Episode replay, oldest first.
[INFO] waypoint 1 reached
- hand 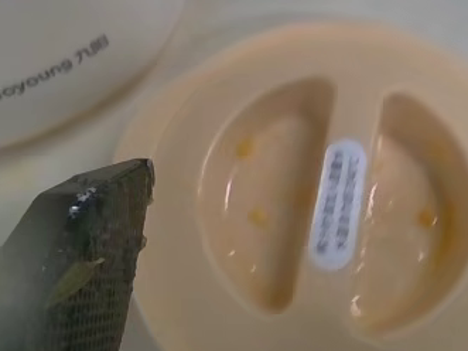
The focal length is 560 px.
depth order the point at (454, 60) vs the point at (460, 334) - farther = The point at (454, 60)
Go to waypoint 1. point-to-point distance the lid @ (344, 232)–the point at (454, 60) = 72 millimetres
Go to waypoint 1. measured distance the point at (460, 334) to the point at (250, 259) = 58 millimetres
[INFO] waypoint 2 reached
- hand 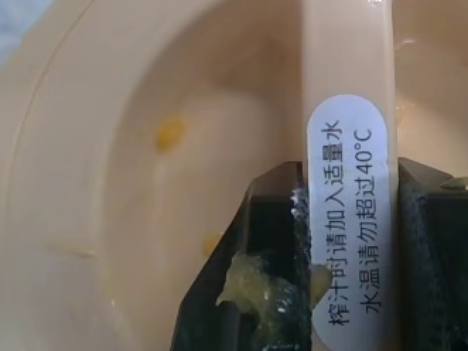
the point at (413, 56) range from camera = 113 millimetres
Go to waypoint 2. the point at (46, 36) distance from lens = 112 millimetres
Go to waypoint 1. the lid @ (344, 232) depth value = 149 millimetres
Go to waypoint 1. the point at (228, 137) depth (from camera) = 167 millimetres
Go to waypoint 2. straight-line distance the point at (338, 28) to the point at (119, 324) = 63 millimetres
